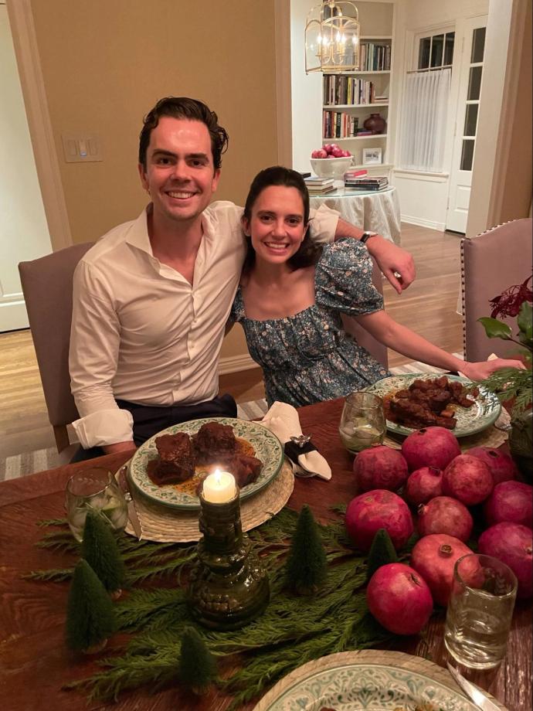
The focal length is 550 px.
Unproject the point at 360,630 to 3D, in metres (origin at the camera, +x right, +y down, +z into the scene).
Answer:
(0.12, 0.35, 0.70)

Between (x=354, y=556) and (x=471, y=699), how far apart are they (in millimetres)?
245

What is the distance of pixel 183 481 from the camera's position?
985 millimetres

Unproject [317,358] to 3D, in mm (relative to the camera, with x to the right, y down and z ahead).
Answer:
(155, 8, 1645)

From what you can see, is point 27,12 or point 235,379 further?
point 235,379

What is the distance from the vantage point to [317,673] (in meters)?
0.64

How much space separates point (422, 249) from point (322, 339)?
15.5 feet

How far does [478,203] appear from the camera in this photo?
12.5 ft

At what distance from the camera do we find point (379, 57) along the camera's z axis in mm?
6703

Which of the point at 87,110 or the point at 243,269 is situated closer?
the point at 243,269

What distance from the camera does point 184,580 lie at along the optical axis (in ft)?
2.60

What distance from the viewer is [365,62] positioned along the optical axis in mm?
6680

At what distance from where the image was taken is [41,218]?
3.85 meters

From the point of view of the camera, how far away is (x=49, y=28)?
2453mm

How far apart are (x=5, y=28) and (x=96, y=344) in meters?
3.00

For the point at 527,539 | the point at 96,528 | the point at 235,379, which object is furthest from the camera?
the point at 235,379

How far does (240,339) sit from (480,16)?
15.6ft

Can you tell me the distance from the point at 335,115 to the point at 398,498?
6611mm

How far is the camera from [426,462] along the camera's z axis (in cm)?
91

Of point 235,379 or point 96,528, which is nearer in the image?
point 96,528

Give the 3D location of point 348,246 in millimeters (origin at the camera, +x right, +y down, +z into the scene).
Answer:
(237, -313, 1576)

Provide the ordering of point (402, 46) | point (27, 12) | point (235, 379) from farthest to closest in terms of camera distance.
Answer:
point (402, 46), point (235, 379), point (27, 12)

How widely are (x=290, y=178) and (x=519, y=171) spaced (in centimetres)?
280
